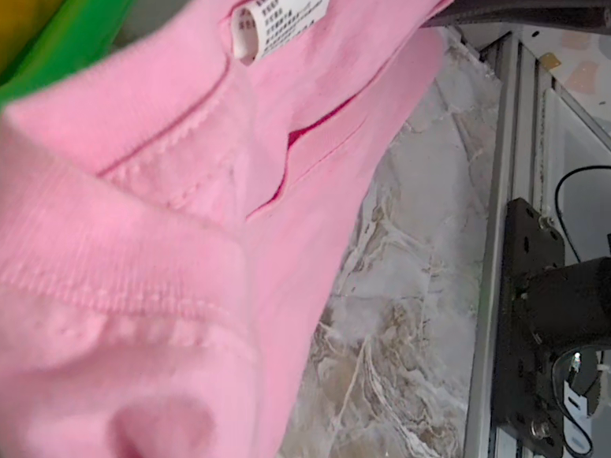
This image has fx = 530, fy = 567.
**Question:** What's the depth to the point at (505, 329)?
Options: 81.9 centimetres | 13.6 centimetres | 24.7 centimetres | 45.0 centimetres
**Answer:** 45.0 centimetres

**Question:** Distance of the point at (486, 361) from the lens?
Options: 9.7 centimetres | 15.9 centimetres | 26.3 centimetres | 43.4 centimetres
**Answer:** 43.4 centimetres

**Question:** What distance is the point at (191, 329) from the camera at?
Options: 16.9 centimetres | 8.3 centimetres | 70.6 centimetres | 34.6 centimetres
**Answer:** 8.3 centimetres

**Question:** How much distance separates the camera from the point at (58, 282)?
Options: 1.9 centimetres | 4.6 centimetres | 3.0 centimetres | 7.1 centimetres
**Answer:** 7.1 centimetres

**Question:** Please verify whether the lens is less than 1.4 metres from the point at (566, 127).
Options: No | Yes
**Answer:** Yes

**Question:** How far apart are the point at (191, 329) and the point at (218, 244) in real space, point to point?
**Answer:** 1.5 centimetres

